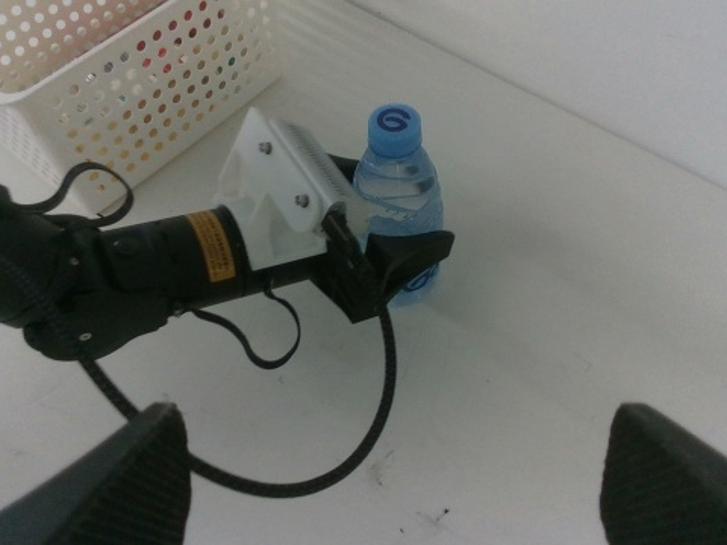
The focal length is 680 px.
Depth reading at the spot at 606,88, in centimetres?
Maybe 59.9 cm.
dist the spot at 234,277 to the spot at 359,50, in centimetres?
Straight line: 39.0 cm.
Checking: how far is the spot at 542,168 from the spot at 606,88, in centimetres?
Straight line: 8.7 cm.
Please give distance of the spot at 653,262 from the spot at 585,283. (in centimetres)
Looks like 6.0 cm.
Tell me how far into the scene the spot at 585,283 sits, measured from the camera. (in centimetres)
It's about 53.9 cm away.
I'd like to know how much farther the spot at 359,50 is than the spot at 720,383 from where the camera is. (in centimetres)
Roughly 21.0 cm farther from the camera.
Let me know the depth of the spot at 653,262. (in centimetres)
54.9 cm.
